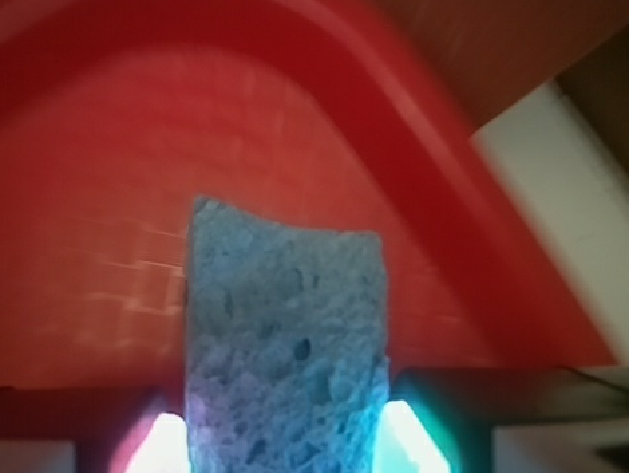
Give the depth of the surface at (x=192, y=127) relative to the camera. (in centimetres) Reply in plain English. The camera is separated from the surface at (x=192, y=127) by 10.0 cm.
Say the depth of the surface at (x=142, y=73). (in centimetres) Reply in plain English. In camera coordinates, the surface at (x=142, y=73) has a depth of 9.9 cm.
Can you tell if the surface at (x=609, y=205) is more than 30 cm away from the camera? Nope
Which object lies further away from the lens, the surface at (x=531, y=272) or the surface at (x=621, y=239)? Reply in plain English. Of the pair the surface at (x=531, y=272) and the surface at (x=621, y=239), the one farther out is the surface at (x=621, y=239).
